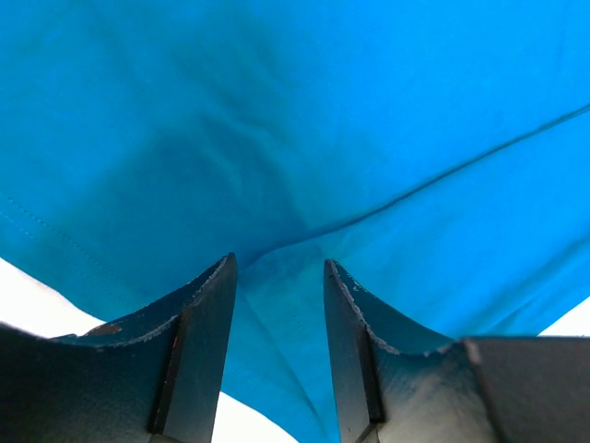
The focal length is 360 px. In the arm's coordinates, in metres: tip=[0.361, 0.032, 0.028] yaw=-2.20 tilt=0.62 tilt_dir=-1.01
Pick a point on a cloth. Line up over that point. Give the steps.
Cloth: at (370, 136)
Spot straight below the gripper: (270, 249)
Offset right in the image ≈ 0.046 m
Offset up in the image ≈ 0.051 m
Image right, in the arm's axes = (cos(yaw), sin(yaw)) = (cos(-2.20), sin(-2.20)) = (-0.589, -0.808)
Image up, in the arm's axes = (-sin(yaw), cos(yaw)) = (0.808, -0.589)
Move = offset right · image right + offset up · image up = 0.046 · (-0.589, -0.808) + 0.051 · (0.808, -0.589) = (0.014, -0.067) m
New position = tip + move = (0.361, 0.032) + (0.014, -0.067) = (0.375, -0.035) m
Length of the move = √(0.014² + (-0.067)²) = 0.068 m
Lined up before moving (within 0.02 m)? 0.068 ≥ 0.02, so no
